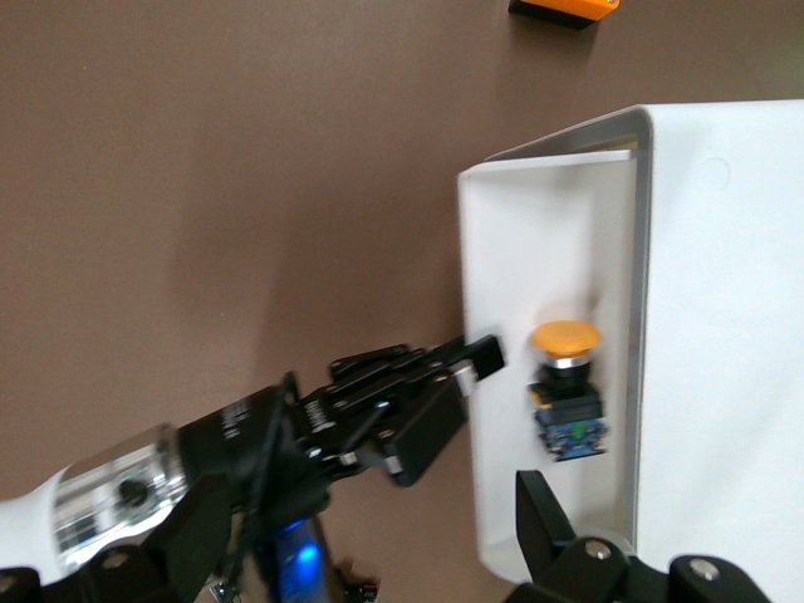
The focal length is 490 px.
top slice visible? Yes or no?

no

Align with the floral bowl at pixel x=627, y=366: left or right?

not found

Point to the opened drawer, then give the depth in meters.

x=553, y=226, 0.28 meters

